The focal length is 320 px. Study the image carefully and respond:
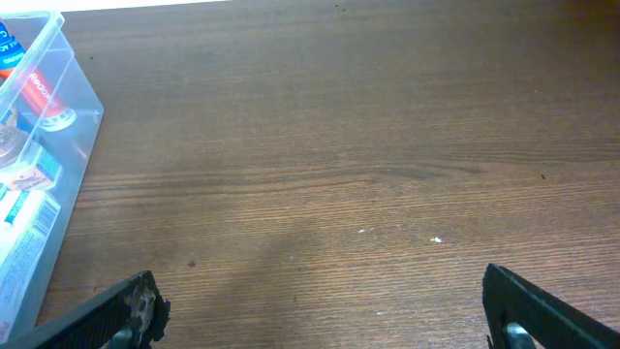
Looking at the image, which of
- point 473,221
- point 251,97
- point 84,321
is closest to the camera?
point 84,321

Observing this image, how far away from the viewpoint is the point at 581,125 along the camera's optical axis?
1.026ft

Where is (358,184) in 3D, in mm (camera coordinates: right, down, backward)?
(44, 9, -271)

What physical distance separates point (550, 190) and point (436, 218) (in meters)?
0.11

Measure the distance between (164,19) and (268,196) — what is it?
39.5 centimetres

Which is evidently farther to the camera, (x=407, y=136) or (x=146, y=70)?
(x=146, y=70)

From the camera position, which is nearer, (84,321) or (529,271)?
(84,321)

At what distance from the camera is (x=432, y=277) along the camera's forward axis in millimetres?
217

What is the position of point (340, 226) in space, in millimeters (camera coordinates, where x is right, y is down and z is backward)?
(26, 41, -245)

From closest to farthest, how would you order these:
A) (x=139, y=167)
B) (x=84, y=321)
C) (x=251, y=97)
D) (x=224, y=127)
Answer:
(x=84, y=321)
(x=139, y=167)
(x=224, y=127)
(x=251, y=97)

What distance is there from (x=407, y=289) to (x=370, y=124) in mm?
168

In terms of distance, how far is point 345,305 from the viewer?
8.14 inches

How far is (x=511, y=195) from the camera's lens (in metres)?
0.26

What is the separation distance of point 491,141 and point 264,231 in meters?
0.23

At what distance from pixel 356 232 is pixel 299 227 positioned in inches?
1.74

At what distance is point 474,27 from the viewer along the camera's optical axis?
0.45 metres

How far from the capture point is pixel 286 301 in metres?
0.21

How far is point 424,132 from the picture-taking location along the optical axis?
311mm

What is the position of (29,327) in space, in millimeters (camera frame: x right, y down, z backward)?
(-179, 99, -201)

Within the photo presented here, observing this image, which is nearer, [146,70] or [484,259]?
[484,259]

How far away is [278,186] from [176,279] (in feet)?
0.35

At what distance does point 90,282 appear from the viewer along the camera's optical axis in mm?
221

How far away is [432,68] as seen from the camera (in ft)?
1.26
